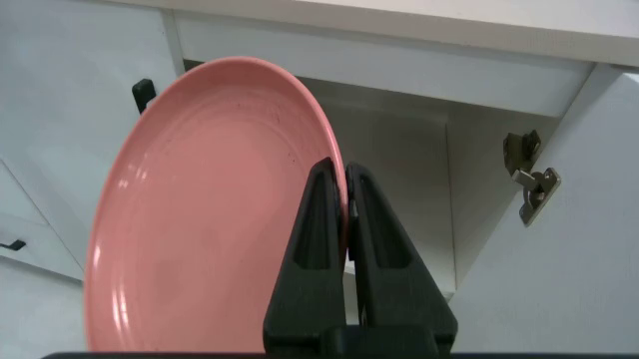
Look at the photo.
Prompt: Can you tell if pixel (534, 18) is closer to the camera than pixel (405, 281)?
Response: No.

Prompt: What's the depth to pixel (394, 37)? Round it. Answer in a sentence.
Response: Its depth is about 25 cm.

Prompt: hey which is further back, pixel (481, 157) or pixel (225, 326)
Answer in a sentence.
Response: I'd go with pixel (481, 157).

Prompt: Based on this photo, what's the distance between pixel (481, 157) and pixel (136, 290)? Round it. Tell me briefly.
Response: 46 cm or so.

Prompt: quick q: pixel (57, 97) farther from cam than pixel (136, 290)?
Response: Yes.

